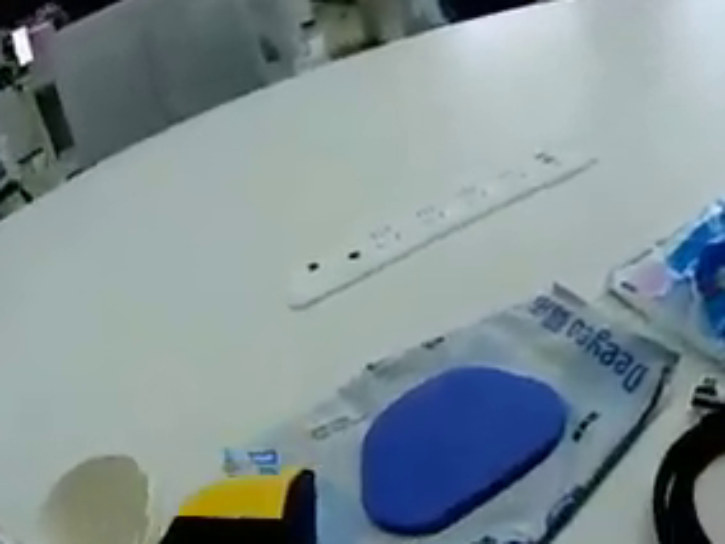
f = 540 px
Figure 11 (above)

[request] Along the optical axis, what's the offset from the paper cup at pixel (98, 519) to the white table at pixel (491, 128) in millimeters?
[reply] around 327 mm
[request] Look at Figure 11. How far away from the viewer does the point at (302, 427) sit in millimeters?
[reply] around 279 mm
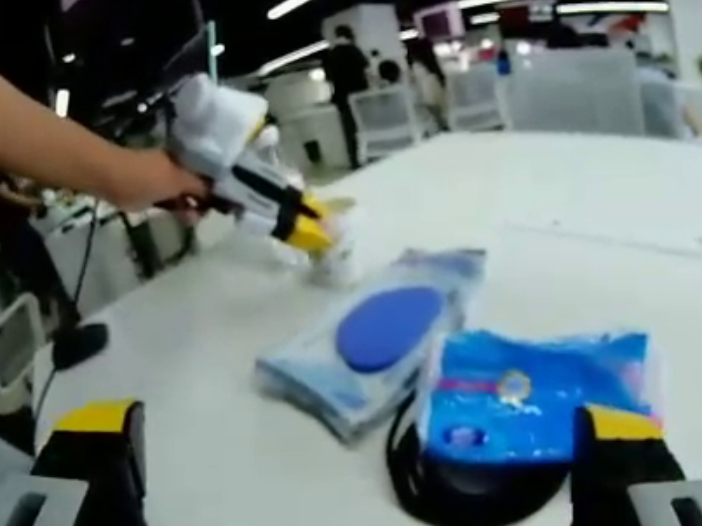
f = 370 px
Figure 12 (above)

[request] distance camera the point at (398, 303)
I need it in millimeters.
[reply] around 330 mm
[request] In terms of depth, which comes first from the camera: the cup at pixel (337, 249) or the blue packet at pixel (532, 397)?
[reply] the blue packet
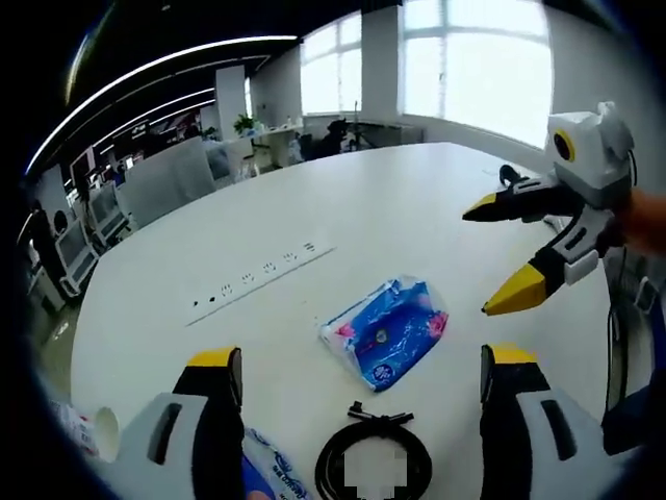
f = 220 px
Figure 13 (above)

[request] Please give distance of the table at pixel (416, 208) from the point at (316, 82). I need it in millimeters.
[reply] around 3872 mm
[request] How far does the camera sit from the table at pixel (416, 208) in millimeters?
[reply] around 518 mm
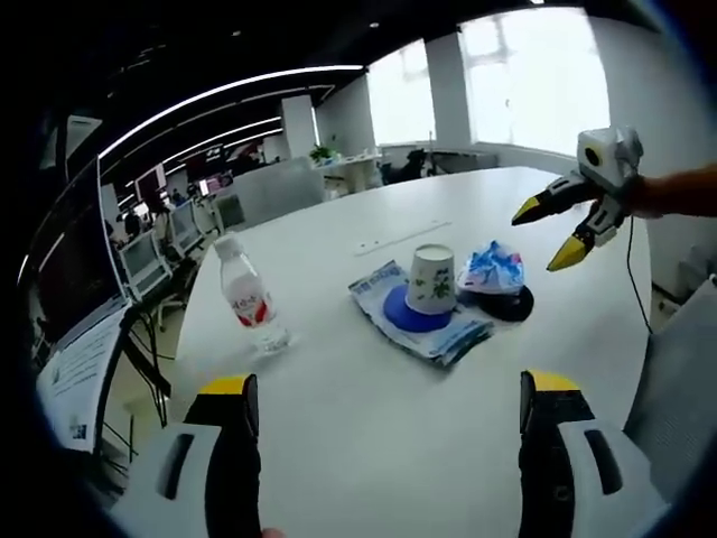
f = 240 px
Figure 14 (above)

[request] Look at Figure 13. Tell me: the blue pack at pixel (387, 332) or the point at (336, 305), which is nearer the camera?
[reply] the blue pack at pixel (387, 332)
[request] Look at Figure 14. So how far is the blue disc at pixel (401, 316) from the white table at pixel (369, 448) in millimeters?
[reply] around 186 mm
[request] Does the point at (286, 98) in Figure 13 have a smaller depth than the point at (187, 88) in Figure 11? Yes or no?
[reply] no
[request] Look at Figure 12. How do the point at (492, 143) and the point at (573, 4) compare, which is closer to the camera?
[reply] the point at (492, 143)
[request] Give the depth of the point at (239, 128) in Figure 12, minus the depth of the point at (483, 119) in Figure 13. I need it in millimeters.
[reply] -1288 mm
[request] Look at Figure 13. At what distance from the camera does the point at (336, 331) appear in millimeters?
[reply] around 257 mm
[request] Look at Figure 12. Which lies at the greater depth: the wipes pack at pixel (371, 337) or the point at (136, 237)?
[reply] the point at (136, 237)
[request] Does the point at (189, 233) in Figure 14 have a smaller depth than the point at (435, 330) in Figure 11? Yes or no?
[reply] no
